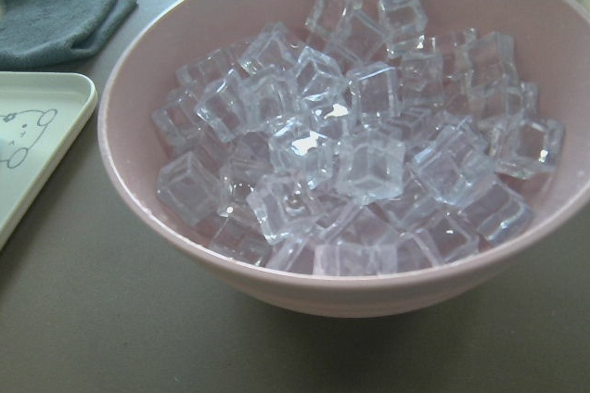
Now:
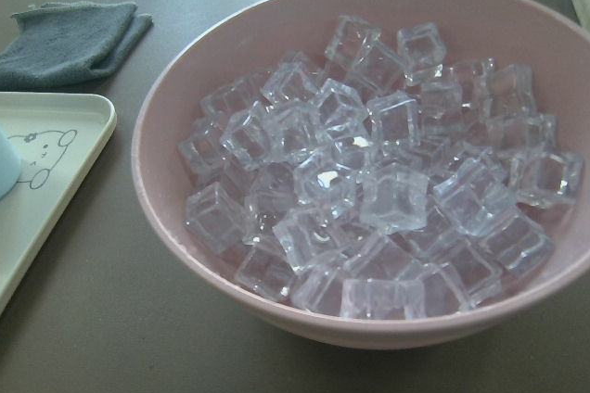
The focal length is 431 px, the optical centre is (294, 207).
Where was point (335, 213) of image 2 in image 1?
[311, 184]
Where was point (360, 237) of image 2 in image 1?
[337, 208]
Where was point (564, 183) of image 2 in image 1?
[545, 152]
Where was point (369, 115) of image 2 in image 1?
[348, 85]
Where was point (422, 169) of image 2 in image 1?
[402, 140]
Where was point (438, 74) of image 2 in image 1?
[420, 46]
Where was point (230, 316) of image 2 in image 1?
[207, 293]
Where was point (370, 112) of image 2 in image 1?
[349, 82]
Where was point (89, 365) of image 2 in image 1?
[62, 343]
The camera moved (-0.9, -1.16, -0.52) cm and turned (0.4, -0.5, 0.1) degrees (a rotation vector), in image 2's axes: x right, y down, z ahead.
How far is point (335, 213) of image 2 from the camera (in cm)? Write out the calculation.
Same point in image 1: (311, 184)
Lens distortion: small
Corrected for the turn = (311, 184) rotated by (-0.4, 0.5, -0.1) degrees = (315, 187)
Disparity in y = 187 - 213 = -26 px
Pixels from centre = 187 - 207 = -20 px
Depth = (focal length * move down - pixels from centre * move ahead) / disparity = (431 * (-1.16) - (-20) * (-0.52)) / (-26) = (-499.96 - 10.4) / (-26) = -510.36 / (-26) = 19.6 cm
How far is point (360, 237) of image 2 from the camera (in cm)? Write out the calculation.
Same point in image 1: (337, 208)
Lens distortion: small
Corrected for the turn = (337, 208) rotated by (-0.4, 0.5, -0.1) degrees = (341, 211)
Disparity in y = 211 - 237 = -26 px
Pixels from centre = 211 - 207 = 4 px
Depth = (focal length * move down - pixels from centre * move ahead) / disparity = (431 * (-1.16) - 4 * (-0.52)) / (-26) = (-499.96 - (-2.08)) / (-26) = -497.88 / (-26) = 19.1 cm
